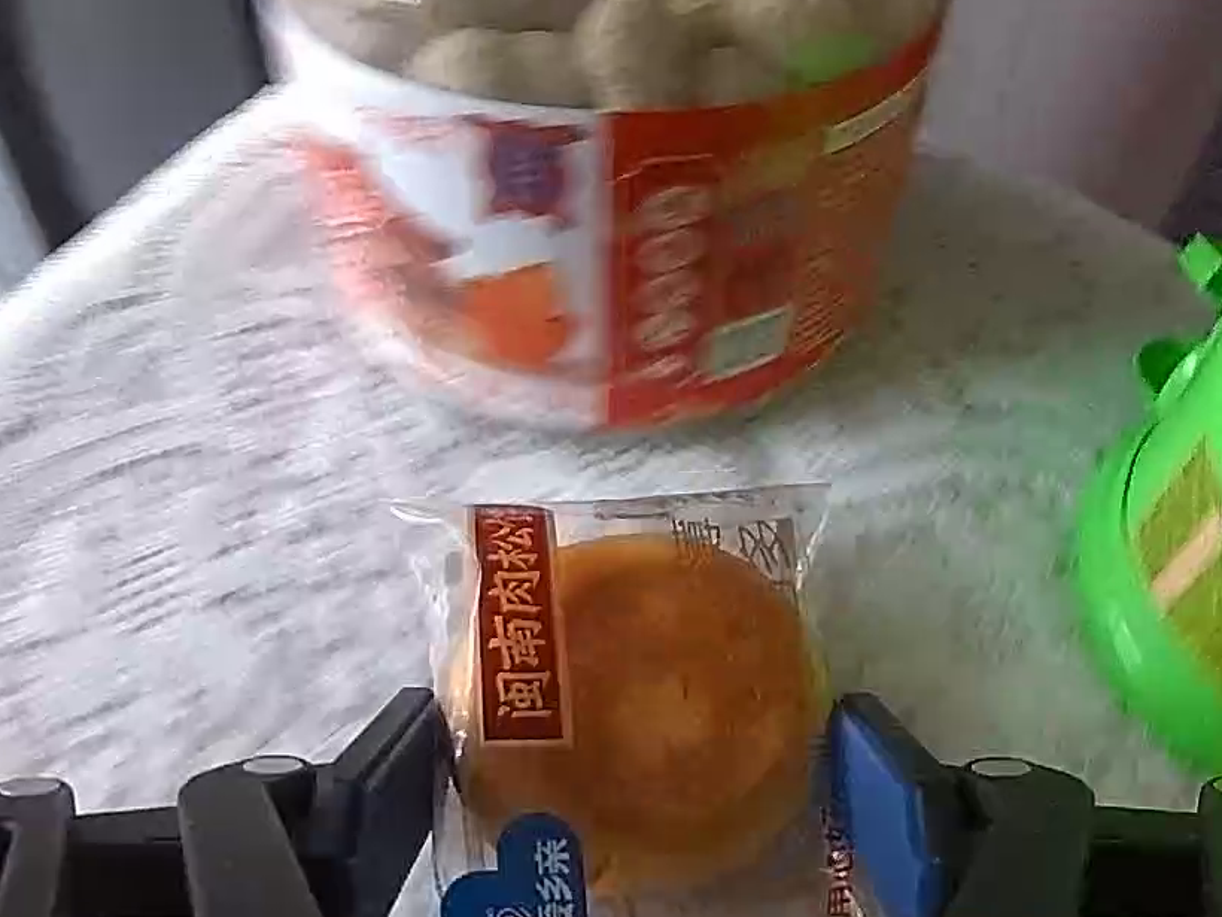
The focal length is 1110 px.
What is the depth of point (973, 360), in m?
0.214
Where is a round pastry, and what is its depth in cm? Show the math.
Pixel: (695, 701)
Edge pixels: (565, 675), (807, 788)
Size in pixels = √((807 - 565)² + (788 - 675)²) = 267 px
Actual size ≈ 3.2 cm
Depth = focal length · actual size / size in pixels = 1110 · 3.2 / 267 = 13.3 cm
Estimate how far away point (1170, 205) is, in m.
0.633
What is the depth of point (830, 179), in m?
0.163
